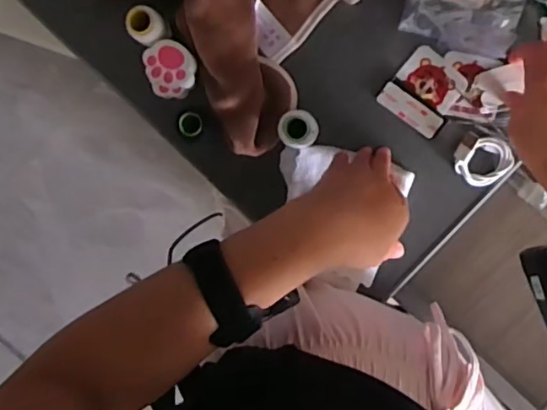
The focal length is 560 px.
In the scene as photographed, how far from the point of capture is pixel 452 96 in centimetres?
47.7

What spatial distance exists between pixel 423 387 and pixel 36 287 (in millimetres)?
987

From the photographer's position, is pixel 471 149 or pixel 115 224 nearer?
pixel 471 149

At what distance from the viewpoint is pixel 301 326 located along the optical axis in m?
0.428

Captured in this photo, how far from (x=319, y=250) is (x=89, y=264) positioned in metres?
0.994

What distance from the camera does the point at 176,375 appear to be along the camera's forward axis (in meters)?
0.347

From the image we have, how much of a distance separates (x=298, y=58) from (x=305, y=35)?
2.1cm

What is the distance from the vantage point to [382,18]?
18.70 inches

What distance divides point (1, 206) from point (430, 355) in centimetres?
98.0

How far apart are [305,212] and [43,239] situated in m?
0.977

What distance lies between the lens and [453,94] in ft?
1.566

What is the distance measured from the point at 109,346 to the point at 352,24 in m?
0.324

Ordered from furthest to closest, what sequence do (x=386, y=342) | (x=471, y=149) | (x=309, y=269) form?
1. (x=471, y=149)
2. (x=386, y=342)
3. (x=309, y=269)

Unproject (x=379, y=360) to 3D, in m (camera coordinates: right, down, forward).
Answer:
(0.077, 0.111, 0.400)

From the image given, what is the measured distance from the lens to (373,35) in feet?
1.567

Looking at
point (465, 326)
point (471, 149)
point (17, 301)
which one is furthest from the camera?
point (17, 301)

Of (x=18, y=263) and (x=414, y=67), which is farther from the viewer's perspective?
(x=18, y=263)

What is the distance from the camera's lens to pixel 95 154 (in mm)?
1242

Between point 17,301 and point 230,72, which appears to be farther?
point 17,301

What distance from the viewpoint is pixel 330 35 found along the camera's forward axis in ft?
1.587

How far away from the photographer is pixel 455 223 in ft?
1.596

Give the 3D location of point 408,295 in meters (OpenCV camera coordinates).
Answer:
(0.133, 0.089, 0.544)

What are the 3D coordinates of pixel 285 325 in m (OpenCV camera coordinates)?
(0.011, 0.092, 0.435)
